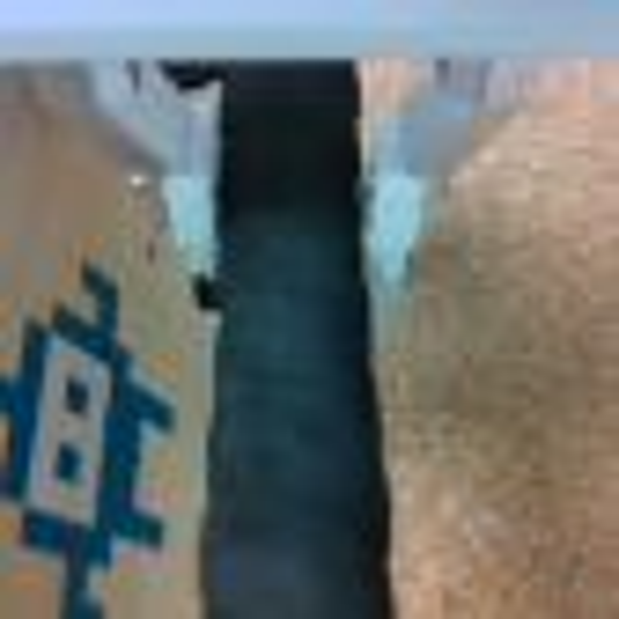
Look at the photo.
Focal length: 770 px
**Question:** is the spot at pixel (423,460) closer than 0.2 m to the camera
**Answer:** No.

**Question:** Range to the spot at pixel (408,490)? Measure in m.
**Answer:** 0.252 m.

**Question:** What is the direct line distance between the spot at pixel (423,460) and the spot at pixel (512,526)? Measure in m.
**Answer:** 0.034 m.

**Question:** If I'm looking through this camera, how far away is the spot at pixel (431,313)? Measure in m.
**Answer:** 0.275 m.

